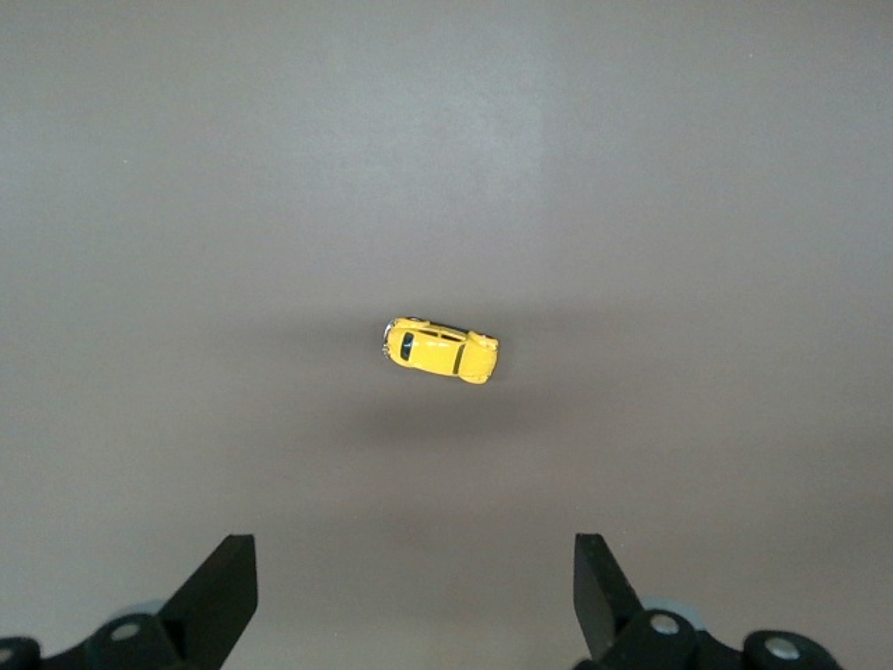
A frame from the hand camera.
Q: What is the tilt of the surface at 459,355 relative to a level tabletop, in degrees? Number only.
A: 16
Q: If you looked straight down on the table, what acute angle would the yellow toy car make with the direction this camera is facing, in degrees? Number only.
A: 74
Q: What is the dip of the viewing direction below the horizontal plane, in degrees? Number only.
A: 78
